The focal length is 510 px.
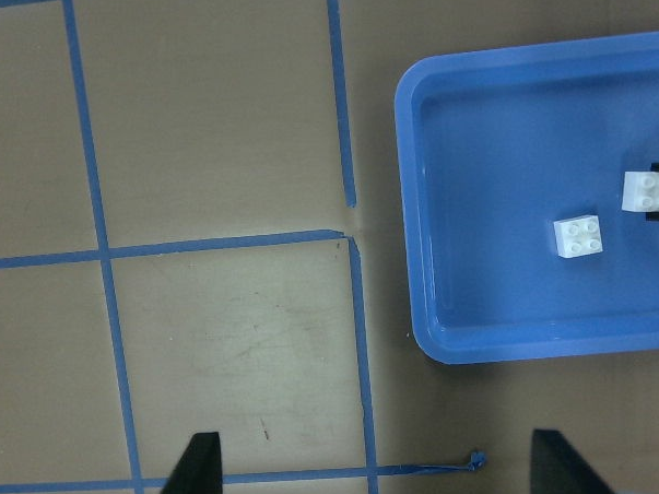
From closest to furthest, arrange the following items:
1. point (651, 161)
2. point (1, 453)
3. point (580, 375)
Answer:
point (651, 161) → point (580, 375) → point (1, 453)

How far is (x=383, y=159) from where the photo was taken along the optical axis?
18.36 inches

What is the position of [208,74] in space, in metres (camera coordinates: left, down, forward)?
(0.111, -0.158, 0.469)

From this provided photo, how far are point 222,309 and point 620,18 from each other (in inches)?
17.54

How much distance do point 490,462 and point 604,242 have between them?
0.239 meters

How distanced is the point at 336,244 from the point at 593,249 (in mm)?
229

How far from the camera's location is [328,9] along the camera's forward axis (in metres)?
0.454

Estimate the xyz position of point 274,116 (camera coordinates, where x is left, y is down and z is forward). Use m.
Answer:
(0.050, -0.120, 0.469)

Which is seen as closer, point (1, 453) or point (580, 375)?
point (580, 375)

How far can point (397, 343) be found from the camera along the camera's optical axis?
486 mm

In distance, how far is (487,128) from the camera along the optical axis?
45.4cm

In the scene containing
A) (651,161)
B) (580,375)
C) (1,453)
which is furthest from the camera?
(1,453)

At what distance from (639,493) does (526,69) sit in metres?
0.420

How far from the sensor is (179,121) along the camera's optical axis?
477 mm

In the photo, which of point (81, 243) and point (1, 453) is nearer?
point (81, 243)

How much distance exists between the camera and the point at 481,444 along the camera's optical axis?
49.2 centimetres

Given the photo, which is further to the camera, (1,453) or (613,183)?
(1,453)

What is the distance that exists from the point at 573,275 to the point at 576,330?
50mm

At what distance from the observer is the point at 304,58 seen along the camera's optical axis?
46.1 cm

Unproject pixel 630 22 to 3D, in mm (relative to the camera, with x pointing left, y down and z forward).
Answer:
(-261, -195, 436)

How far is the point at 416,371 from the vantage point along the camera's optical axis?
1.601 ft

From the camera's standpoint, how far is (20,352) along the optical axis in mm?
516

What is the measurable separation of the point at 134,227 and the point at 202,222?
0.219 feet
